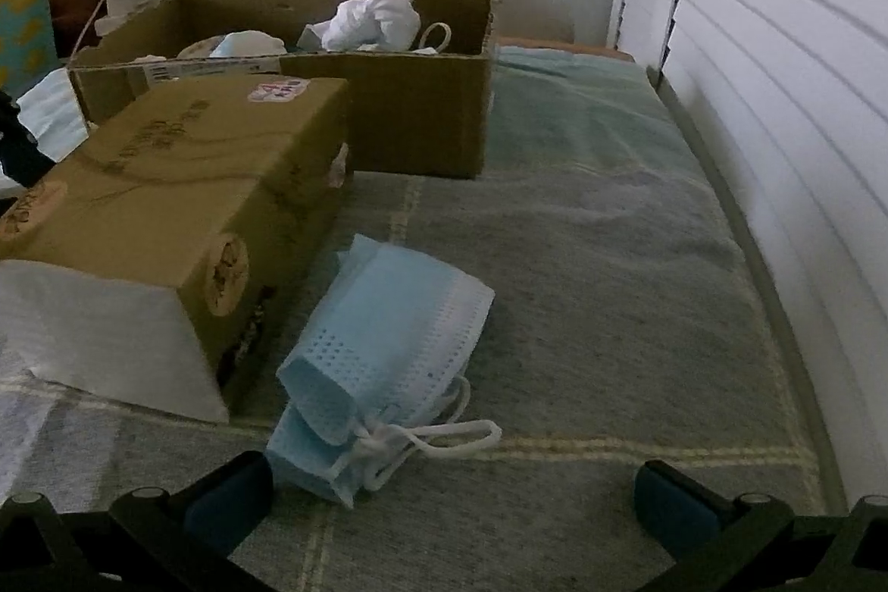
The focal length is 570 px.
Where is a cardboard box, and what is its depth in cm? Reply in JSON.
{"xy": [140, 278], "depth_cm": 12.3}
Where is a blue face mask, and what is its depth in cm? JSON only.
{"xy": [371, 377], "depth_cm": 13.6}
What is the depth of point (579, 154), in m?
0.27
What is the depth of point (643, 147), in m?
0.28
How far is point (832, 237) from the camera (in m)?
0.18
